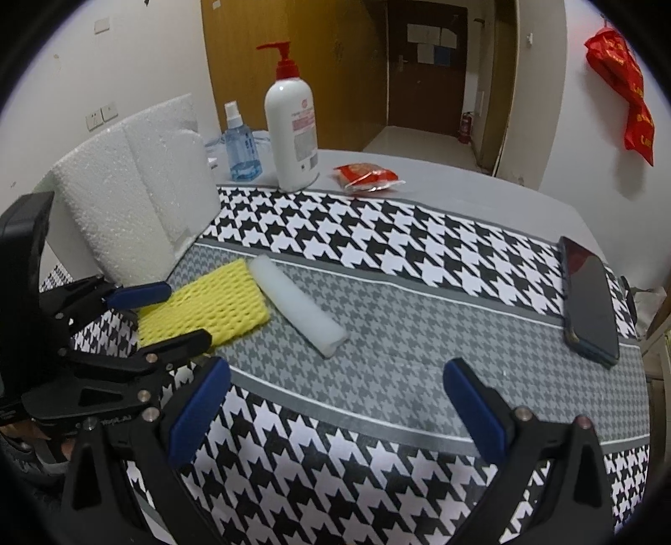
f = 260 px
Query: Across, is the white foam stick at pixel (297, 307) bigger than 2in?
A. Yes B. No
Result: B.
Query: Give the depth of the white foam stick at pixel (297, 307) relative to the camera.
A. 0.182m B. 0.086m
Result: A.
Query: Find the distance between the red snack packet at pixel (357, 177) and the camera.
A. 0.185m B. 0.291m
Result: B.
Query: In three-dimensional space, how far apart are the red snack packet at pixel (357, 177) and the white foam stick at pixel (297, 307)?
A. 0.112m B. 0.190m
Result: B.
